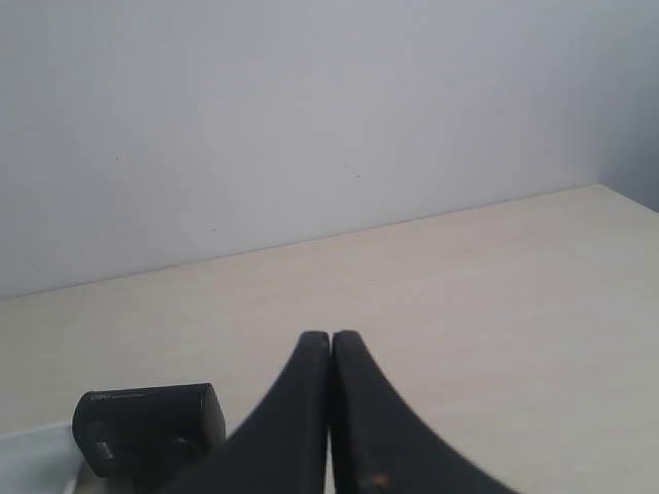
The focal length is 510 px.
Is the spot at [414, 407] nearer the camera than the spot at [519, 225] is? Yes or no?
yes
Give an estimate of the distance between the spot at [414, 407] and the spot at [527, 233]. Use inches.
11.7 in
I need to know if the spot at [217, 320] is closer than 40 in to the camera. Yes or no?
yes
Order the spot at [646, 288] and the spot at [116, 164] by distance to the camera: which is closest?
the spot at [646, 288]
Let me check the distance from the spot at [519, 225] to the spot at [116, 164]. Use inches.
19.1 in
